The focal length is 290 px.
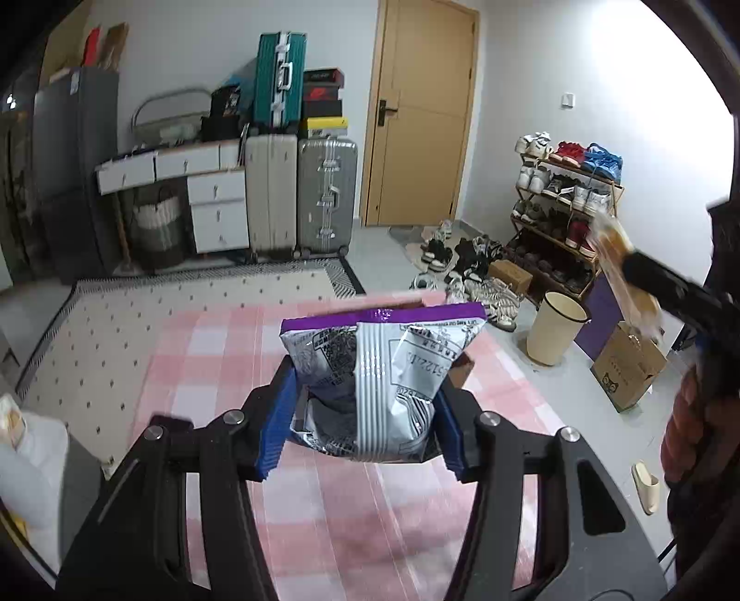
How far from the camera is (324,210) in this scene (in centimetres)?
167.5

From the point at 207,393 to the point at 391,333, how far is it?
1.445ft

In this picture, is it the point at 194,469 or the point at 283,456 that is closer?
the point at 194,469

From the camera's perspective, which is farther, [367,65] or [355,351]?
[367,65]

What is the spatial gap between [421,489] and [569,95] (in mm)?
2165

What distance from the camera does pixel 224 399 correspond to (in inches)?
15.82

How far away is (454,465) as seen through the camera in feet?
0.219

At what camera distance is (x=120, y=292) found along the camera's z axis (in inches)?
50.57

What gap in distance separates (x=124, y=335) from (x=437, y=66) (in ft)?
9.251

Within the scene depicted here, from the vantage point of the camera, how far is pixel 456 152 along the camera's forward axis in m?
2.235

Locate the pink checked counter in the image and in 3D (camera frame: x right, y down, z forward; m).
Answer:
(222, 351), at (-0.268, 0.119, 0.490)

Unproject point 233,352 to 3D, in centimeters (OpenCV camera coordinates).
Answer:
(-24.5, 12.1, 49.3)

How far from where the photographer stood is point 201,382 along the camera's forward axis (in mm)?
422

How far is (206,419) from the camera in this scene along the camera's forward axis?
363mm

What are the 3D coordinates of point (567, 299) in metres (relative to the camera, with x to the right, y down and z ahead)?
(0.983, 0.047, 1.107)

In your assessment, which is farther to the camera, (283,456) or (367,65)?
(367,65)

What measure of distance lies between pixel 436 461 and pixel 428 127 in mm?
2370

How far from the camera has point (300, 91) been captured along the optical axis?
130.8cm

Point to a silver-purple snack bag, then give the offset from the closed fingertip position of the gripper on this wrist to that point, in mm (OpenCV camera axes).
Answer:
(384,364), offset (7, -10, -40)
